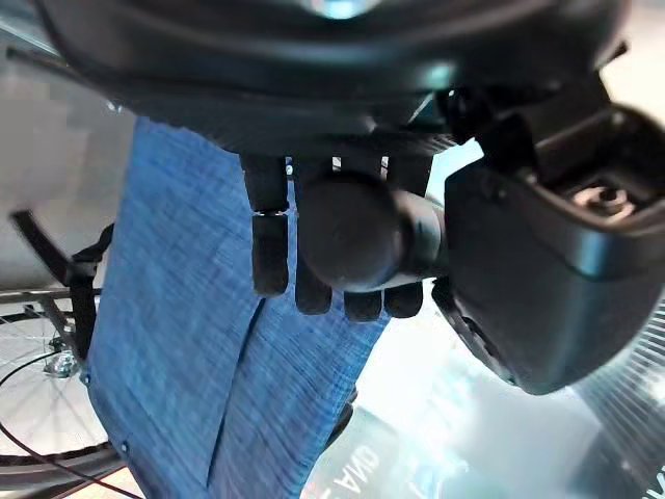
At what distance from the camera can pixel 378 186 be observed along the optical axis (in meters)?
0.076

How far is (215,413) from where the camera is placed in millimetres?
343

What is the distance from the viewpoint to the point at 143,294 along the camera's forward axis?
41.7 centimetres

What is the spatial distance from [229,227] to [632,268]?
0.334m

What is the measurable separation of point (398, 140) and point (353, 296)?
7.2 cm

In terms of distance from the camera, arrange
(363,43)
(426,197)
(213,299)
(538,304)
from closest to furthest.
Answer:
(363,43) < (538,304) < (426,197) < (213,299)

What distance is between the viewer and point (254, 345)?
0.313 metres

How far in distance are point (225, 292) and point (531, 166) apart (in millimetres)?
326

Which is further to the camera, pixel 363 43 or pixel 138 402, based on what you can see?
pixel 138 402

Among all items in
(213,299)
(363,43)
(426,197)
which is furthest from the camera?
(213,299)

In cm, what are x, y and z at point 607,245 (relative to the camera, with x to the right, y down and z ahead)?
(3.9, -0.2, 4.7)

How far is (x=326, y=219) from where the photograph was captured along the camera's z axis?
3.11 inches

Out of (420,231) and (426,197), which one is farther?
(426,197)

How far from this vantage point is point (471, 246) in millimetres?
73

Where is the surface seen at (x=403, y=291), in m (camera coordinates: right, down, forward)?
(0.023, 0.013, 0.130)

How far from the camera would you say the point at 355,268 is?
7.7 cm

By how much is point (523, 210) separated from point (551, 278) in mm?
14

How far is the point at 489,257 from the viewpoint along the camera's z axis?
7.0 centimetres

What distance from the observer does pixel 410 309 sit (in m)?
0.132

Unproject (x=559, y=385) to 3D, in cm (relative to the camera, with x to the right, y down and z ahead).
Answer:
(4.9, 2.9, 7.2)

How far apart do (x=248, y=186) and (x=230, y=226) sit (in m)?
0.224

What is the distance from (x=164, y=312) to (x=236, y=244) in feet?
0.493
